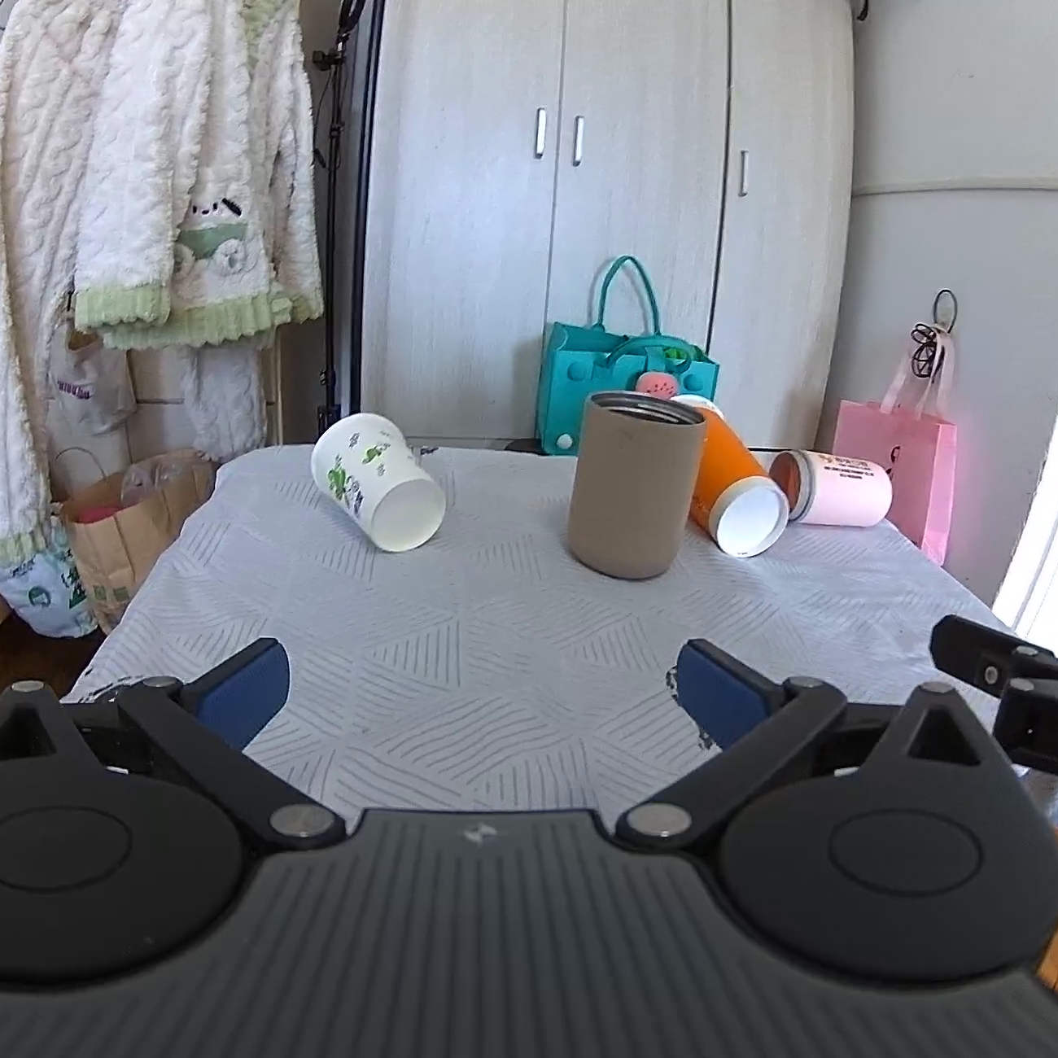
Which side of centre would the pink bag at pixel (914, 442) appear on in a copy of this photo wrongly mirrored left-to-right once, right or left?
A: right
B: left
B: left
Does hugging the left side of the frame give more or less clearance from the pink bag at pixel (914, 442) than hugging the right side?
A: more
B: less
A: more
